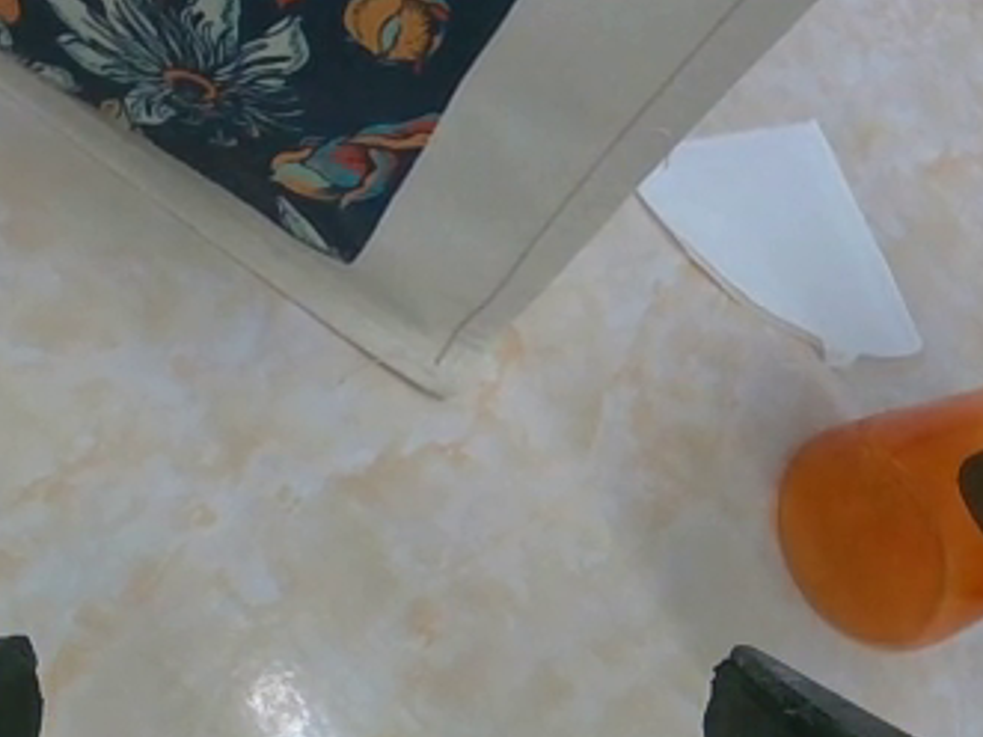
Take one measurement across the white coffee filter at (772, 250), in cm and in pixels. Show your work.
Physical size ≈ 10.4 cm
Opposite edges: (716, 135), (823, 354)
Size in the image = sqrt((823 - 716)^2 + (354 - 135)^2) = 244 px
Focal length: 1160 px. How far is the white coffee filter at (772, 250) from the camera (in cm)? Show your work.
Distance from the camera = focal length * physical size / size in the image = 1160 * 10.4 / 244 = 49.4 cm
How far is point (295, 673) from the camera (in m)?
0.349
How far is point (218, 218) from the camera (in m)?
0.383
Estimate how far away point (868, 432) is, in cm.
42.8
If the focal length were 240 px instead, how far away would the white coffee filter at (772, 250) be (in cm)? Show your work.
Distance from the camera = focal length * physical size / size in the image = 240 * 10.4 / 244 = 10.2 cm
